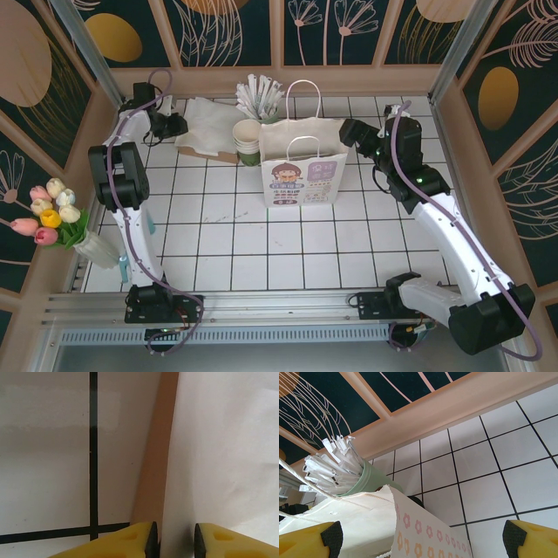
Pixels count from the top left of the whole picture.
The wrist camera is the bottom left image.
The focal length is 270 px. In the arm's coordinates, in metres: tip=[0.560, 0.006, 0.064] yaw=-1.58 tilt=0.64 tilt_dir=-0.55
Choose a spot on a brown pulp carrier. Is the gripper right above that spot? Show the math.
Brown pulp carrier: at (160, 442)
Where the gripper would land: (142, 510)
Error right in the picture: about 0.011 m
Error up in the picture: about 0.035 m
Picture right, in the arm's axes = (cos(yaw), sin(yaw)) = (cos(-1.58), sin(-1.58)) = (-0.009, -1.000)
Picture up, in the arm's axes = (-sin(yaw), cos(yaw)) = (1.000, -0.009)
Move = error right * picture right + error up * picture up = 0.011 * (-0.009, -1.000) + 0.035 * (1.000, -0.009) = (0.035, -0.011) m
Goal = tip + move = (0.560, 0.006) + (0.035, -0.011) = (0.595, -0.005) m
Distance to move = sqrt(0.035^2 + (-0.011)^2) = 0.037 m
Lined up (within 0.02 m)? 0.037 >= 0.02, so no
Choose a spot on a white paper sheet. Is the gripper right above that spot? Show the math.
White paper sheet: at (275, 429)
Where the gripper would land: (142, 510)
Error right in the picture: about 0.090 m
Error up in the picture: about 0.045 m
Picture right, in the arm's axes = (cos(yaw), sin(yaw)) = (cos(-1.58), sin(-1.58)) = (-0.009, -1.000)
Picture up, in the arm's axes = (-sin(yaw), cos(yaw)) = (1.000, -0.009)
Move = error right * picture right + error up * picture up = 0.090 * (-0.009, -1.000) + 0.045 * (1.000, -0.009) = (0.044, -0.090) m
Goal = tip + move = (0.560, 0.006) + (0.044, -0.090) = (0.604, -0.084) m
Distance to move = sqrt(0.044^2 + (-0.090)^2) = 0.100 m
Lined up (within 0.02 m)? 0.100 >= 0.02, so no
